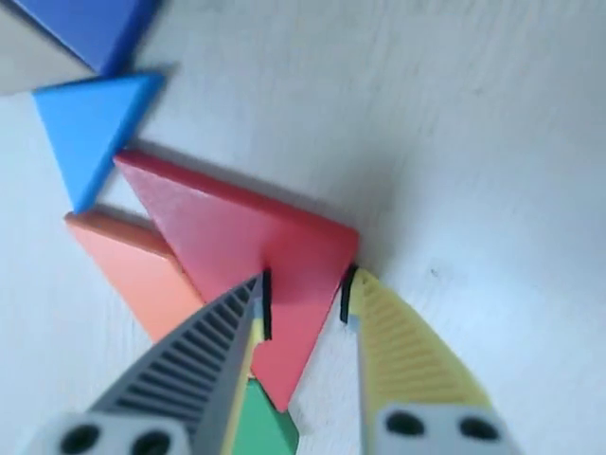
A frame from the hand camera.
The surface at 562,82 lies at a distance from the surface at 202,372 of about 10 cm.
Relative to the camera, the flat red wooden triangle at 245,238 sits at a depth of 12 cm.
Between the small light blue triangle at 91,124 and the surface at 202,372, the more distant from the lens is the small light blue triangle at 91,124.
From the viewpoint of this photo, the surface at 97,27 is 11 cm away.
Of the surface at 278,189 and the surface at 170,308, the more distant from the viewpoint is the surface at 170,308.
